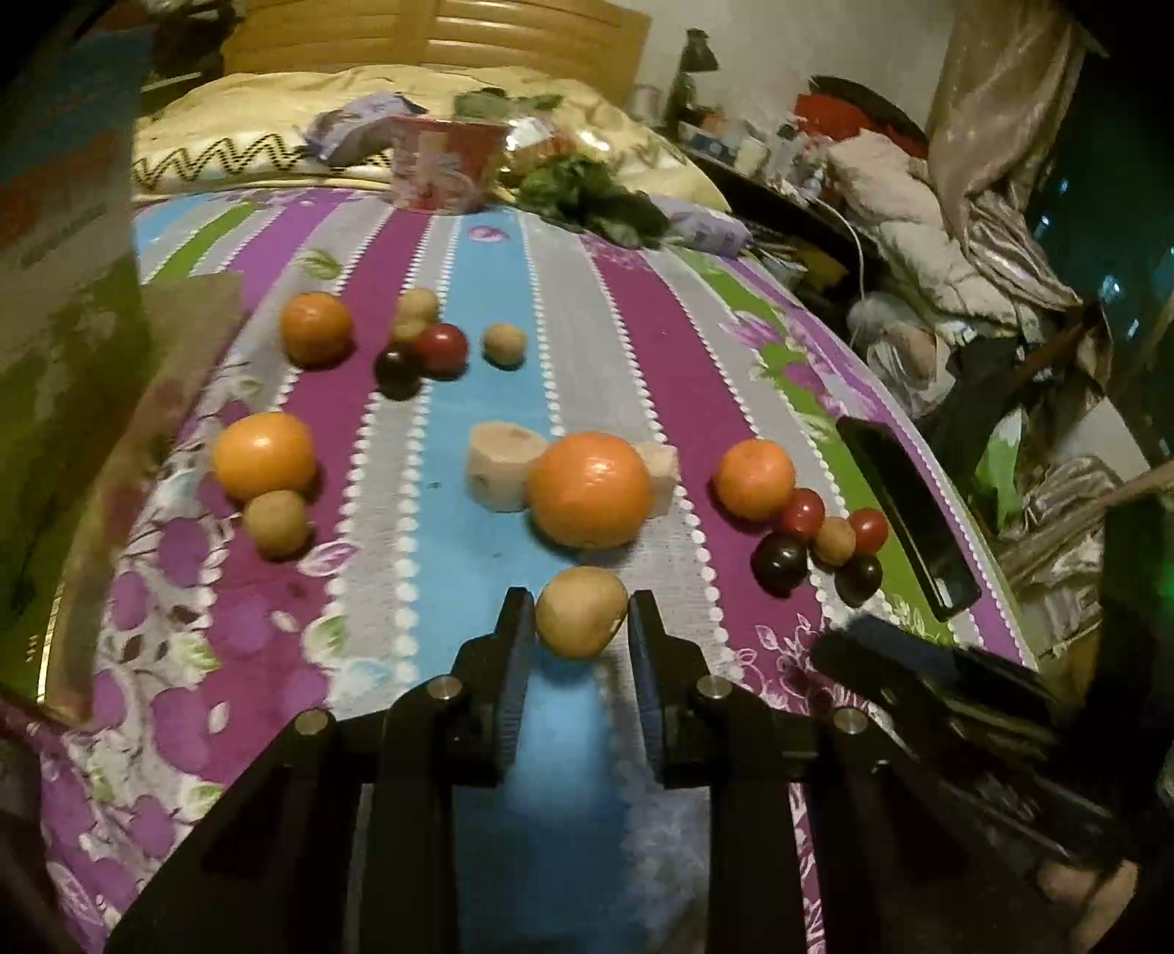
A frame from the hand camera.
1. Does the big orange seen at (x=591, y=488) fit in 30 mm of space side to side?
No
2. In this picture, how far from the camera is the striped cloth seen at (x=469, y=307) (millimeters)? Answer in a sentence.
Measured from the camera, the striped cloth seen at (x=469, y=307) is 262 mm away.
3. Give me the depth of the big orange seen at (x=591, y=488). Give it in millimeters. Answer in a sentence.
The estimated depth of the big orange seen at (x=591, y=488) from the camera is 145 mm.
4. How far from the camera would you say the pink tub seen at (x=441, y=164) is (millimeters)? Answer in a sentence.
The pink tub seen at (x=441, y=164) appears at a camera distance of 327 mm.
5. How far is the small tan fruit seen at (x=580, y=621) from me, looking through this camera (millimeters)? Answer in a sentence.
The depth of the small tan fruit seen at (x=580, y=621) is 115 mm.
